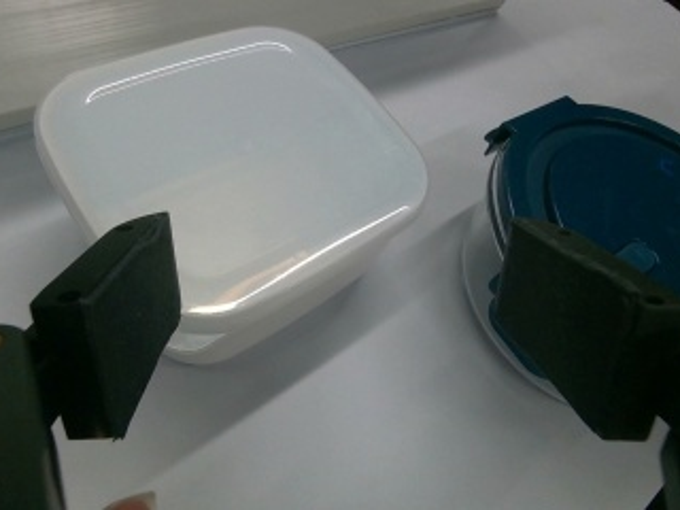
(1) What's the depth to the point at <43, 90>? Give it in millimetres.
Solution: 212 mm
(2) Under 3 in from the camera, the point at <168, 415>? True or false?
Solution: False
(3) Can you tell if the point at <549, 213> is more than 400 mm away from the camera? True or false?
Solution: False
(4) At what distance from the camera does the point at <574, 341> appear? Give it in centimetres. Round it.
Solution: 9 cm
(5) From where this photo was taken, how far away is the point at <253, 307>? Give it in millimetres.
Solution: 137 mm
